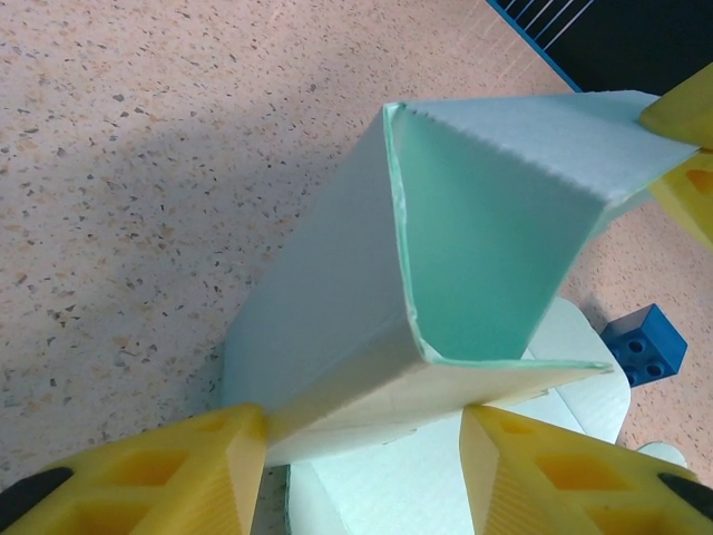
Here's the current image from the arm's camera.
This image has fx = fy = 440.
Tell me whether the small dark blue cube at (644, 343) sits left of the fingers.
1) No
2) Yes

1

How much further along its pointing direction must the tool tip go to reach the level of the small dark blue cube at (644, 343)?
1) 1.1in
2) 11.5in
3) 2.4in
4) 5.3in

4

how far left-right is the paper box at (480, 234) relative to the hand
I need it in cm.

Right: 2.0cm.

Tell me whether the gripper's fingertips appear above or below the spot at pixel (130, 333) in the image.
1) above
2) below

2

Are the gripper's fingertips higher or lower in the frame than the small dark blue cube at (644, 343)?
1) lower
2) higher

1

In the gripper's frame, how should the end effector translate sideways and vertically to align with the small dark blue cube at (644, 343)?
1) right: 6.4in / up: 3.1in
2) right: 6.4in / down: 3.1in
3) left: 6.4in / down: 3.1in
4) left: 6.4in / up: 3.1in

2

